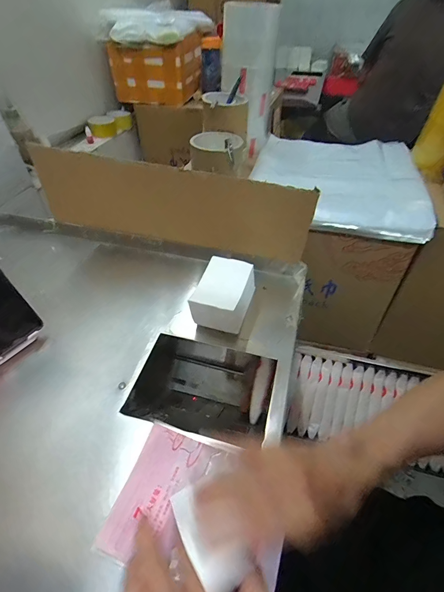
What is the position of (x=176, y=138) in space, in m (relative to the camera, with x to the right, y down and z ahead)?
(-0.197, -0.681, 1.326)

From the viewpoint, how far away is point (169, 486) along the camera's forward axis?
31.8cm

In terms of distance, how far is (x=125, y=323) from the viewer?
1.575 ft

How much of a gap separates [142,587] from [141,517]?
6.6 centimetres

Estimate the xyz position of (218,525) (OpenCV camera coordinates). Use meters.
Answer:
(-0.003, 0.185, 0.248)

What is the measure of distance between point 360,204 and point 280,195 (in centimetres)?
20.1

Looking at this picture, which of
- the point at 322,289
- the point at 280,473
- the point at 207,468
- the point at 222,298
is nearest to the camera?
the point at 280,473

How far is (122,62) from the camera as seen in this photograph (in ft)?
3.373

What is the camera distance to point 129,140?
46.68 inches

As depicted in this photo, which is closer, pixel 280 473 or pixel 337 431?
pixel 280 473

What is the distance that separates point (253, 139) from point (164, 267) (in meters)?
0.409

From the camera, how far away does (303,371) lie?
0.462 meters

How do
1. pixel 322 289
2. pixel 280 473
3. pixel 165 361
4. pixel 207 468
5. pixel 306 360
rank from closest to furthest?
pixel 280 473 → pixel 207 468 → pixel 306 360 → pixel 165 361 → pixel 322 289

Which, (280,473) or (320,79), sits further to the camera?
(320,79)

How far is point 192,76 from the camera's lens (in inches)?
44.65

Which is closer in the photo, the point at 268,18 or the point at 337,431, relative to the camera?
the point at 337,431

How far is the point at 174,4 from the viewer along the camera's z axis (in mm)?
1382

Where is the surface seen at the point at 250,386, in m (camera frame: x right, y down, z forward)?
(0.045, 0.142, 0.484)

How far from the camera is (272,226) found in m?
0.492

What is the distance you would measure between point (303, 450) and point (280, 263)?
32.1 centimetres

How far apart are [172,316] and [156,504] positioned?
0.242 m

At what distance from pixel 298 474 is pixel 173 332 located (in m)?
0.260

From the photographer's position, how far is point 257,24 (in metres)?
0.580
